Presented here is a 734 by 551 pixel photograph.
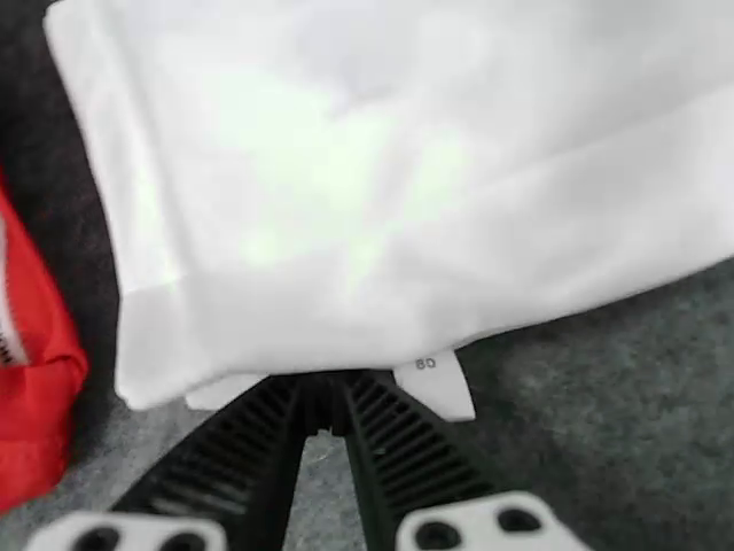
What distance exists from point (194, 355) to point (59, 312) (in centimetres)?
3.9

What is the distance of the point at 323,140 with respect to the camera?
144mm

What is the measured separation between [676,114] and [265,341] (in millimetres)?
113

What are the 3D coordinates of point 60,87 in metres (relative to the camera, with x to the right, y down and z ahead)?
(-0.095, -0.060, 0.169)

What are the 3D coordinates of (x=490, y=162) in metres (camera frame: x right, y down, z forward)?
(0.034, -0.027, 0.130)

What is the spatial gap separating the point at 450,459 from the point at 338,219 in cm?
6.9

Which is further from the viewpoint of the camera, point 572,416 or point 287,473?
point 572,416

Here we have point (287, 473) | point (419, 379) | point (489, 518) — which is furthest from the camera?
point (419, 379)

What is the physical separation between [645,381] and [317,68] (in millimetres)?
119

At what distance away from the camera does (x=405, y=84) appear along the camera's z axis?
0.464 feet

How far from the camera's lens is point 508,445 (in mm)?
131

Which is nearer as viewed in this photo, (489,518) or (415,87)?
(489,518)

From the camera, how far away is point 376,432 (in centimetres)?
10.0

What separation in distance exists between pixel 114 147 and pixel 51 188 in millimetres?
29

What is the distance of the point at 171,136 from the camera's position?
0.152 m

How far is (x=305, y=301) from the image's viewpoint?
127 millimetres

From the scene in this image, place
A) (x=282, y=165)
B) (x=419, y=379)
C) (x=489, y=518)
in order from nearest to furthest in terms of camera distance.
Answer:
(x=489, y=518) < (x=419, y=379) < (x=282, y=165)

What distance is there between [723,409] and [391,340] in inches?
3.18

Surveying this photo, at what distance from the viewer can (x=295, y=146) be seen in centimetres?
14.6

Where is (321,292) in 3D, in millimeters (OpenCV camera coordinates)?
(-8, 5, 127)

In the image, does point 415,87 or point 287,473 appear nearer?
point 287,473

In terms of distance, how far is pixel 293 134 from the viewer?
0.146m

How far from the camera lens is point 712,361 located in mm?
125
